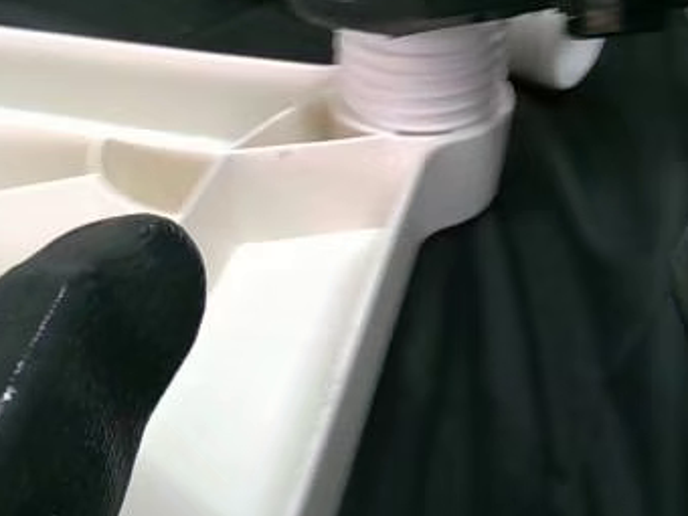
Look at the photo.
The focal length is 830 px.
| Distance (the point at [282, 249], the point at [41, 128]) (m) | 0.084 |
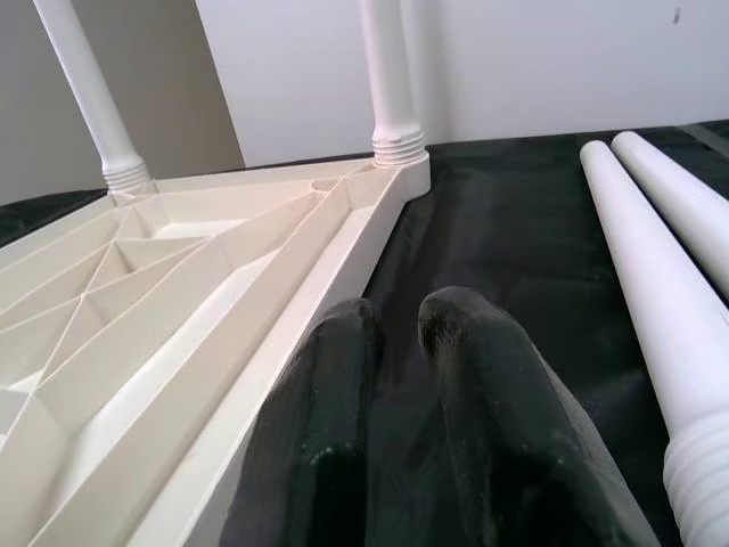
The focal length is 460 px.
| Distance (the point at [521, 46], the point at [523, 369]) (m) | 0.515 |
